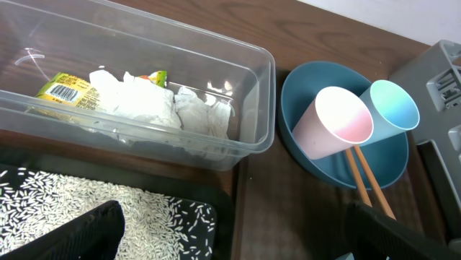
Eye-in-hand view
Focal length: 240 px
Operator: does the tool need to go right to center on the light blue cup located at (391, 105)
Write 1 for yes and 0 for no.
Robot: 1
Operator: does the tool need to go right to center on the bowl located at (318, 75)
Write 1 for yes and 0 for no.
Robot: 1
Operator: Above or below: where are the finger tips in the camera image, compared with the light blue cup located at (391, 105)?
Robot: Below.
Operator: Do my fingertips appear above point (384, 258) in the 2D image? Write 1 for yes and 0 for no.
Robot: 1.
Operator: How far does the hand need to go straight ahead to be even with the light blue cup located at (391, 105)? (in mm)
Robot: ~244 mm.
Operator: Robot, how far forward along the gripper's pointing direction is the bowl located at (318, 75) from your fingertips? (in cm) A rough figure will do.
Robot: ~31 cm.
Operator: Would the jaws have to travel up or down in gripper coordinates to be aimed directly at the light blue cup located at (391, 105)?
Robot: Down.
